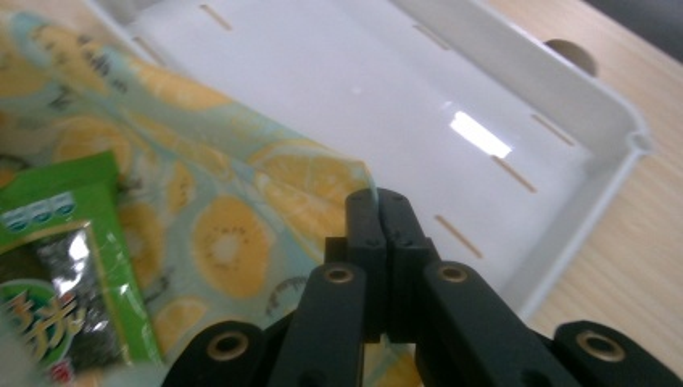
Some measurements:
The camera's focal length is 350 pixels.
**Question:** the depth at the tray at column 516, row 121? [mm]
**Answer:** Close to 252 mm.

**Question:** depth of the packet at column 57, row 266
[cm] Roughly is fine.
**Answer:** Close to 16 cm.

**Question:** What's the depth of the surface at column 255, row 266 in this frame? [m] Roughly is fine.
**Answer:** That's 0.18 m.

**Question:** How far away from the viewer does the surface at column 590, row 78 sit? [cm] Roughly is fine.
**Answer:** 23 cm.

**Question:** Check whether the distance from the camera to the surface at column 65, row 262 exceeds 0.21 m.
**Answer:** No

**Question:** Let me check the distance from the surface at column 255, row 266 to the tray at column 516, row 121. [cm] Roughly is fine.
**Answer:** Around 21 cm, point to point.

